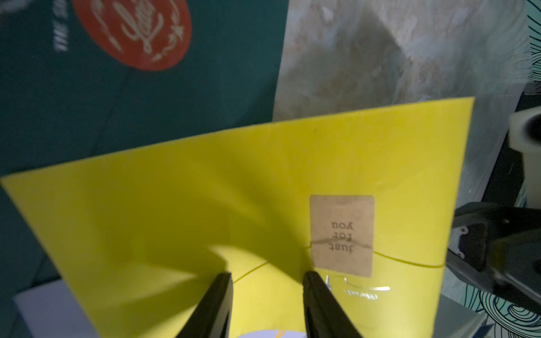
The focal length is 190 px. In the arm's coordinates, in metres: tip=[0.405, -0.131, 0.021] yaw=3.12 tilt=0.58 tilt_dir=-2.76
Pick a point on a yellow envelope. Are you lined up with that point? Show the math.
Yellow envelope: at (141, 268)
Where the gripper would land: (257, 265)
Offset right in the image ≈ -0.051 m
Offset up in the image ≈ 0.015 m
Image right, in the arm's axes = (cos(yaw), sin(yaw)) = (cos(3.12), sin(3.12)) = (-1.000, 0.022)
Image up, in the arm's axes = (-sin(yaw), cos(yaw)) = (-0.022, -1.000)
Move = offset right × image right + offset up × image up = -0.051 × (-1.000, 0.022) + 0.015 × (-0.022, -1.000) = (0.051, -0.016) m
Target = tip + move = (0.405, -0.131) + (0.051, -0.016) = (0.456, -0.147) m
Length of the move = √(0.051² + (-0.016)²) = 0.053 m
Lined up (within 0.02 m)? 0.053 ≥ 0.02, so no
